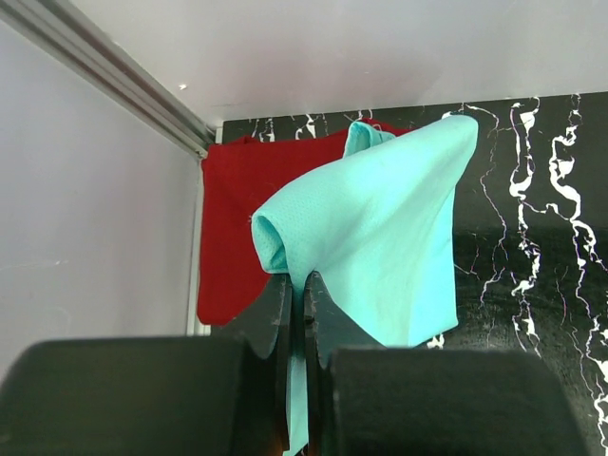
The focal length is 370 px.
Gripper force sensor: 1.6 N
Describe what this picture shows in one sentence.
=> A dark gripper holds a bunched turquoise cloth above a black surface with white veins, with a red cloth lying flat beside it.
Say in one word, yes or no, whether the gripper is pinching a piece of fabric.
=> Yes
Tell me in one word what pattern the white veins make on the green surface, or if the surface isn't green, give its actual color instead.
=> Black
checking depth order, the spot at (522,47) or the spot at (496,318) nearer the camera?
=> the spot at (522,47)
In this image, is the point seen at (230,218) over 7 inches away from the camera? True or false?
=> true
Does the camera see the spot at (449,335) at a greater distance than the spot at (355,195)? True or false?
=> true
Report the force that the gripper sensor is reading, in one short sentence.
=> The gripper force sensor reads 1.6 N.
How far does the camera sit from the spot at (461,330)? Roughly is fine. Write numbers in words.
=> fourteen inches
